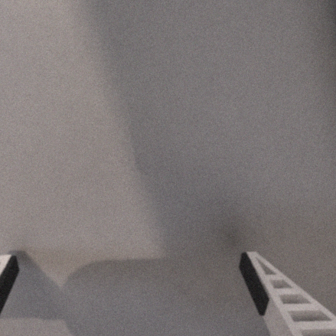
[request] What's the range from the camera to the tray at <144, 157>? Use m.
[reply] 0.095 meters.
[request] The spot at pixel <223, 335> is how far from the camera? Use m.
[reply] 0.138 meters.
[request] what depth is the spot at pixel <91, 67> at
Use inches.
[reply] 3.2 inches.
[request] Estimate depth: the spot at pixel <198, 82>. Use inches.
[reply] 3.4 inches.
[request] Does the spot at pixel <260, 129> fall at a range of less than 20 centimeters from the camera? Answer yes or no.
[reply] Yes.
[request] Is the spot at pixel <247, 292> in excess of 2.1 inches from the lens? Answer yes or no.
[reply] Yes.
